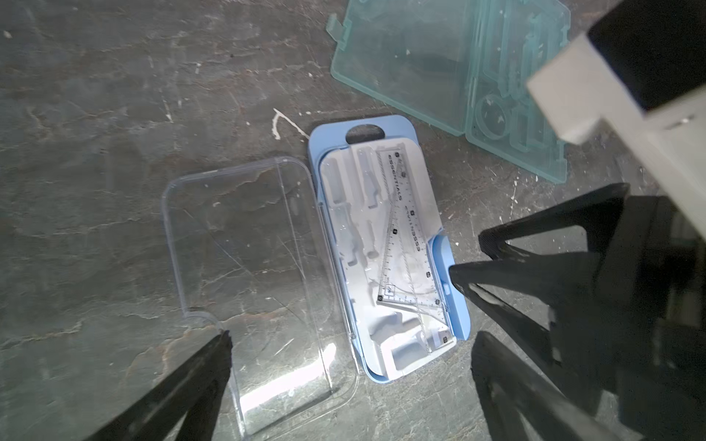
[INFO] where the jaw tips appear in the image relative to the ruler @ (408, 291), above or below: below
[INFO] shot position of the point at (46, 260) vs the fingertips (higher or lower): higher
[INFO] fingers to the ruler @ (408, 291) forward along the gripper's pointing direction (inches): 3.7
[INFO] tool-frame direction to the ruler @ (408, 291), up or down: down
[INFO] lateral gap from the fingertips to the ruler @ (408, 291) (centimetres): right: 4.7
